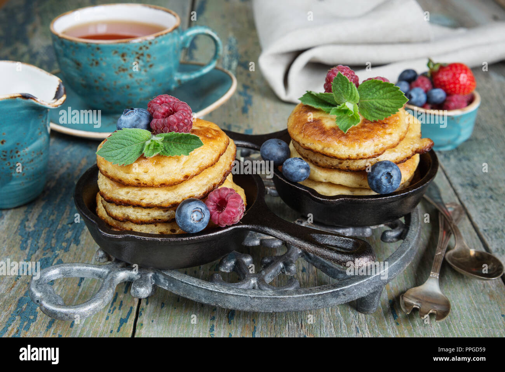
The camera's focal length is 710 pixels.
How much does the ceramic saucer measure along its longest side? No need to be exact. Spell it out. One hundred thirty-eight millimetres
Which is the bigger of the two objects in reality, the cast metal trivet or the golden brown pancake near x=154, y=212? The cast metal trivet
How long is the turquoise teacup near x=124, y=56 at its longest point? No need to be exact. Spell it out. One hundred twelve millimetres
